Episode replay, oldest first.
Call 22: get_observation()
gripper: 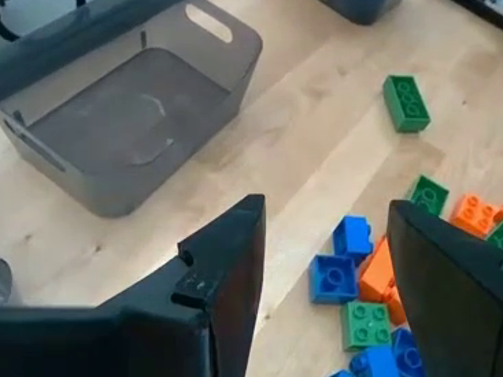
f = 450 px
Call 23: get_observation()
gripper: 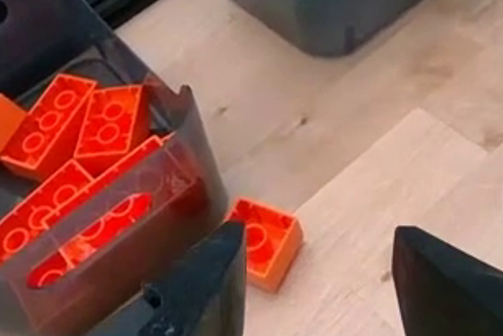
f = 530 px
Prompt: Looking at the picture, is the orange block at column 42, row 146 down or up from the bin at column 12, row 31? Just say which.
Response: Down

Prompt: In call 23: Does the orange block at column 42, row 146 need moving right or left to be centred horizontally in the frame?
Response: Right

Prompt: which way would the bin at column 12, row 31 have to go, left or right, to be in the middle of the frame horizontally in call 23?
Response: Right

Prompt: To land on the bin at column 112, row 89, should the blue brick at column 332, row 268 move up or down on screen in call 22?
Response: Up

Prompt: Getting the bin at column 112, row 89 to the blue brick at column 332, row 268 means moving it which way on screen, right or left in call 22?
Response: Right

